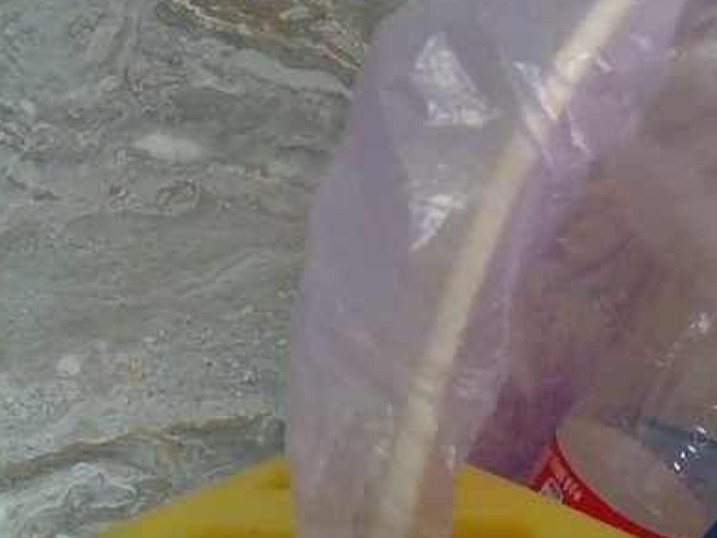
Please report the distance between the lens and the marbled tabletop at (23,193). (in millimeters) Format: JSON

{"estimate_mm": 343}

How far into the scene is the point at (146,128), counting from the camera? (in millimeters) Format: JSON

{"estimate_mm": 355}

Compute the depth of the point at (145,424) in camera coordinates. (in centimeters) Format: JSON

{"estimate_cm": 34.1}

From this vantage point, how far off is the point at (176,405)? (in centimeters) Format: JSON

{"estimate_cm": 34.4}

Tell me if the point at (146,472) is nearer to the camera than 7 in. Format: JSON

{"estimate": false}

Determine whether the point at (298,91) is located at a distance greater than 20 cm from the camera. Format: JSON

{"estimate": true}

